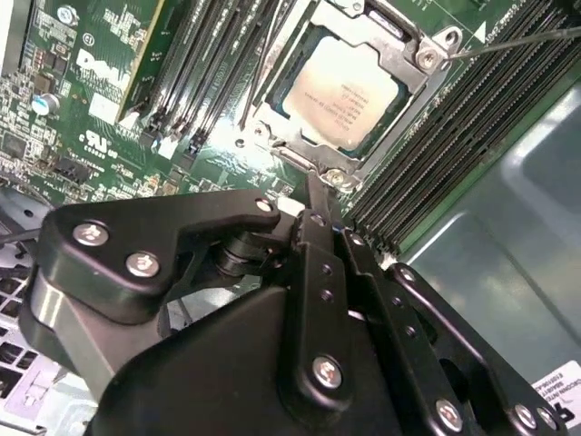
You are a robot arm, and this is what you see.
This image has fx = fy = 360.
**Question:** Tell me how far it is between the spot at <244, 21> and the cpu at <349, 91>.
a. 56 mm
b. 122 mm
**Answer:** a.

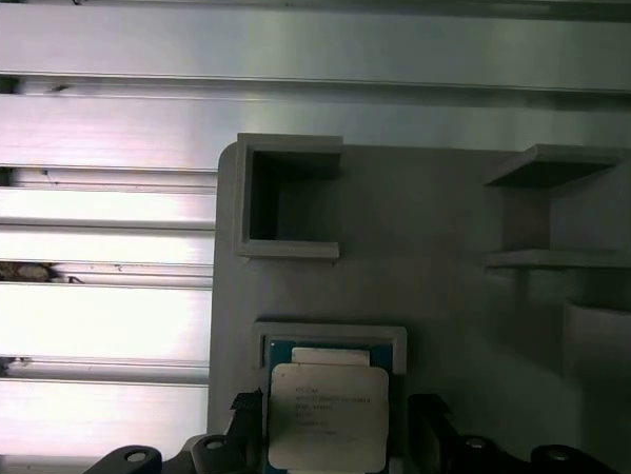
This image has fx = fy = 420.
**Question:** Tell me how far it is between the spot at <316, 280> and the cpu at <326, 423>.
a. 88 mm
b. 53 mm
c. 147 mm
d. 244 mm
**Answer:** b.

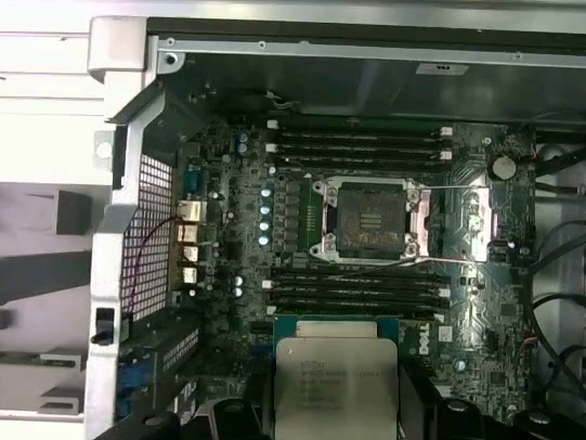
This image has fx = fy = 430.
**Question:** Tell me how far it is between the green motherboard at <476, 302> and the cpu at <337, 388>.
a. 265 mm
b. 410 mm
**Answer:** a.

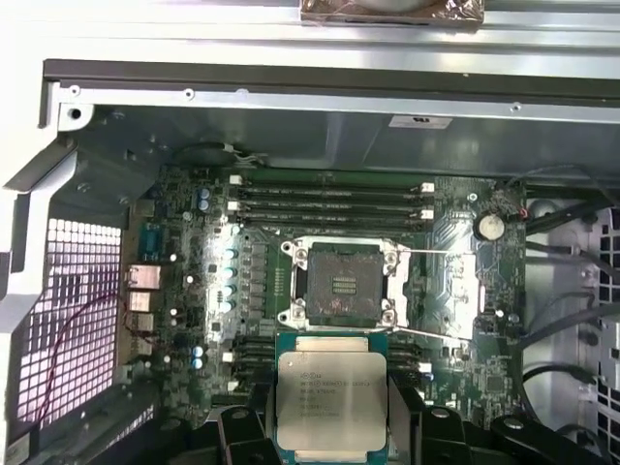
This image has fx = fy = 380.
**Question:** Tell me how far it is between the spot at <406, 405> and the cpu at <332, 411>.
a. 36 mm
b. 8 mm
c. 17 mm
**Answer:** a.

